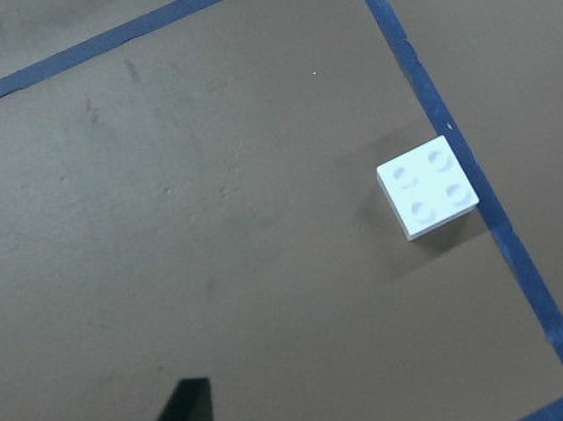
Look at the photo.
How far must you still advance to be level with the block? Answer in metres.
Answer:
0.093 m
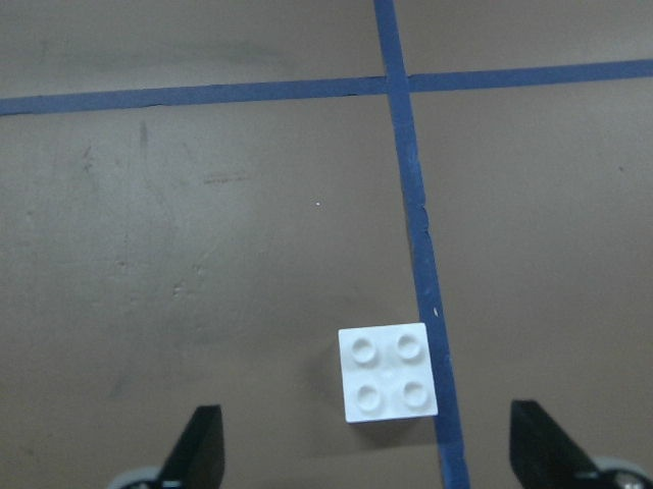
How far must you still advance to be level with the block? Answer in metres.
Answer:
0.009 m
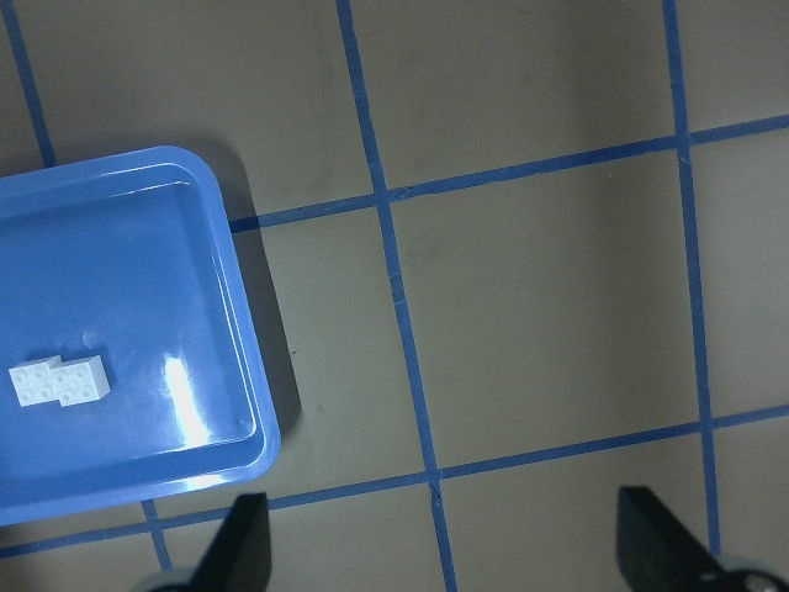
How far must you still advance to be level with the block near (31, 376)? Answer in metres.
Answer:
0.288 m
